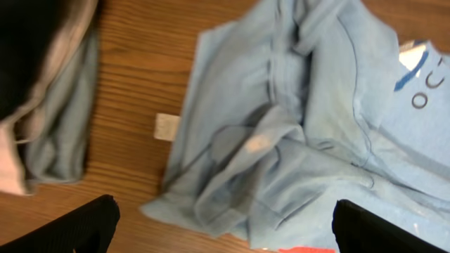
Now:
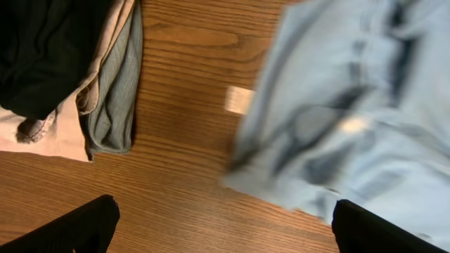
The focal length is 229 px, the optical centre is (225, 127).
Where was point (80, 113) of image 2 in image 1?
[13, 142]
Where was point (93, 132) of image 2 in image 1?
[32, 162]
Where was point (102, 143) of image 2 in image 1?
[43, 173]
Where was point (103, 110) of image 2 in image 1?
[48, 138]
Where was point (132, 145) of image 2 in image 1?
[84, 173]
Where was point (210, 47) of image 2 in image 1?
[168, 73]
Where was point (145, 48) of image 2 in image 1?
[102, 72]
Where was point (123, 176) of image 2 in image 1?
[74, 207]
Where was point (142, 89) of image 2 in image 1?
[97, 114]
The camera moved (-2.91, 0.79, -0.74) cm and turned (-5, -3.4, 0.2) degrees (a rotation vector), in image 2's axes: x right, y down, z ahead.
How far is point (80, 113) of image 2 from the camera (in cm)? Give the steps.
Same point in image 1: (13, 142)
Lens distortion: small
Without the rotation = (13, 142) rotated by (5, 3.4, -0.2) degrees = (37, 122)
Shift in x = 37 − 80 = -43 px
Pixels from centre = 37 − 225 = -188 px
Depth = (focal length × move right − pixels from centre × move ahead) / shift = (229 × (-2.91) − (-188) × (-0.74)) / (-43) = (-666.39 − 139.12) / (-43) = -805.51 / (-43) = 18.7 cm
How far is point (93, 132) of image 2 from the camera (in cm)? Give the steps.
Same point in image 1: (32, 162)
Lens distortion: small
Without the rotation = (32, 162) rotated by (5, 3.4, -0.2) degrees = (56, 141)
Shift in x = 56 − 93 = -37 px
Pixels from centre = 56 − 225 = -169 px
Depth = (focal length × move right − pixels from centre × move ahead) / shift = (229 × (-2.91) − (-169) × (-0.74)) / (-37) = (-666.39 − 125.06) / (-37) = -791.45 / (-37) = 21.4 cm
